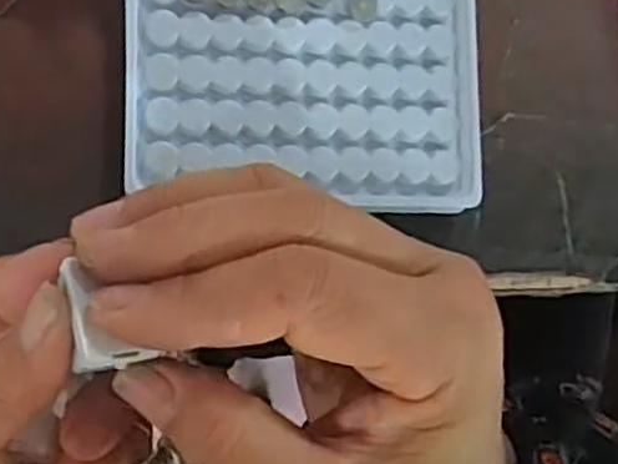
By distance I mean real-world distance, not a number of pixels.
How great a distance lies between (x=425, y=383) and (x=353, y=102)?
0.145 m

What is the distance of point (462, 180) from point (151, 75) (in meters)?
0.121

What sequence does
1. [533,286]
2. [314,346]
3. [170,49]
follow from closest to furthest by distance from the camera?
1. [314,346]
2. [170,49]
3. [533,286]

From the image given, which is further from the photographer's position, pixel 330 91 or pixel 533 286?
pixel 533 286

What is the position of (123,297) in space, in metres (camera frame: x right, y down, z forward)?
(-0.041, 0.015, 0.183)

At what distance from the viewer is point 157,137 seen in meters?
0.292

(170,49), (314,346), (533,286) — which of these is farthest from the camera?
(533,286)

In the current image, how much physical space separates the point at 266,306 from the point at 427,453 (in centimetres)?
5.6

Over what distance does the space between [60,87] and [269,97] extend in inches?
3.11

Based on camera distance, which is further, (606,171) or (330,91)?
(606,171)

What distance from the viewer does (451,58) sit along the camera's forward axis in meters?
0.323

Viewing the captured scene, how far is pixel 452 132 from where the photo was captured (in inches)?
12.60

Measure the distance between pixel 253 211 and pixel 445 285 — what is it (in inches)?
1.93

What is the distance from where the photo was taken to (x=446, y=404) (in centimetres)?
19.4

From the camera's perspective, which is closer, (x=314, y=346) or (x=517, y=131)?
(x=314, y=346)

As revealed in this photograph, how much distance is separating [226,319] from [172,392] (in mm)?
26

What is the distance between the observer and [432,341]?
190 millimetres

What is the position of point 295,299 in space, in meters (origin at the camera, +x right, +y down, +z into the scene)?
(-0.003, 0.014, 0.179)

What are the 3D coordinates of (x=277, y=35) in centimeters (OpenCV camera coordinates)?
(-1.2, -7.2, 30.5)

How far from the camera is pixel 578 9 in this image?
358 mm

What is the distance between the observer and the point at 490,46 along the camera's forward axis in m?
0.348

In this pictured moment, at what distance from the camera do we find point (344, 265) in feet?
0.607

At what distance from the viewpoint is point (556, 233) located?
34.7 cm
